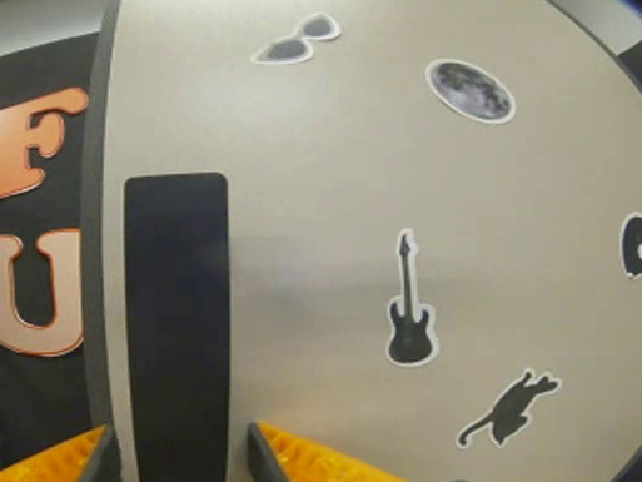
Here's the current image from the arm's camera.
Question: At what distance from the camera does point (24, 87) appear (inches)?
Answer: Around 28 in.

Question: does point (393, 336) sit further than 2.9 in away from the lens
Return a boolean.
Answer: True

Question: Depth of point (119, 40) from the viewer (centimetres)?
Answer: Around 18 cm.

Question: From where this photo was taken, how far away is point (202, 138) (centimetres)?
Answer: Around 17 cm.

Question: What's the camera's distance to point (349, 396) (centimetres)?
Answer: Around 16 cm.

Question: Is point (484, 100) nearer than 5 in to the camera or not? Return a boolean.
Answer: False

